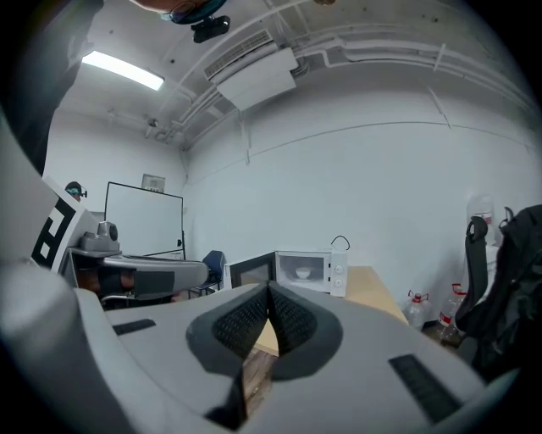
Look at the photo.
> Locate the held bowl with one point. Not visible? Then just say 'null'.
null
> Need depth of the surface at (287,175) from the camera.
1.31 m
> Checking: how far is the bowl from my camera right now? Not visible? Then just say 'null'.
0.73 m
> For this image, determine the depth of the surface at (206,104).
1.43 m
